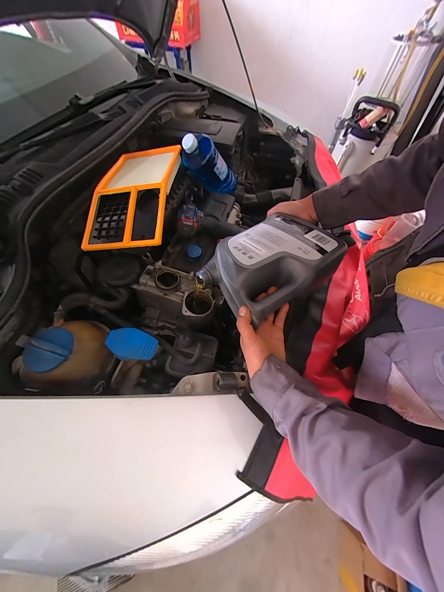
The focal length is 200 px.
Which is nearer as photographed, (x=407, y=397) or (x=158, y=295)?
(x=407, y=397)

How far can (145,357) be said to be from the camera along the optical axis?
1.240 feet

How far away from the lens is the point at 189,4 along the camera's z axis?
151.4cm

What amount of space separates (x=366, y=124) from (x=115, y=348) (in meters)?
1.95

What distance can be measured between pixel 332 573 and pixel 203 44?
3670 millimetres

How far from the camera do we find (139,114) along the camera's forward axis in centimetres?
68.1

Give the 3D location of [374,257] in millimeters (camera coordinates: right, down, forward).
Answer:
(1064, -268, 1376)

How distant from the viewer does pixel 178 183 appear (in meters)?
0.63

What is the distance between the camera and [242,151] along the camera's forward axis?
37.53 inches

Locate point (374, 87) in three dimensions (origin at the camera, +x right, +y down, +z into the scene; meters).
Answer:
(1.018, -1.386, 1.316)

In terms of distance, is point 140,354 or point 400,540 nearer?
point 400,540

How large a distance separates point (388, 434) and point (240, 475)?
0.20 m

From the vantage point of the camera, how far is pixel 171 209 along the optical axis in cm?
56.5

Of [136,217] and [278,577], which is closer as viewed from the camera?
[136,217]

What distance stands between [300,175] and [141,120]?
0.68 m

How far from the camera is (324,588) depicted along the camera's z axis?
79.0cm

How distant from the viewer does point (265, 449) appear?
31.0 centimetres

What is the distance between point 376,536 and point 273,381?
6.51 inches

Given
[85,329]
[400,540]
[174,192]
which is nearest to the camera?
[400,540]

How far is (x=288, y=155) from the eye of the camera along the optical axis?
42.29 inches

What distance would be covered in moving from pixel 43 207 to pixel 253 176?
3.194 feet

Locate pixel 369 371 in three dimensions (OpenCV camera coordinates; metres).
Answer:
(0.268, 0.138, 0.359)

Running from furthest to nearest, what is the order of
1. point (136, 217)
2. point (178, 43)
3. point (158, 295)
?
point (178, 43) → point (158, 295) → point (136, 217)
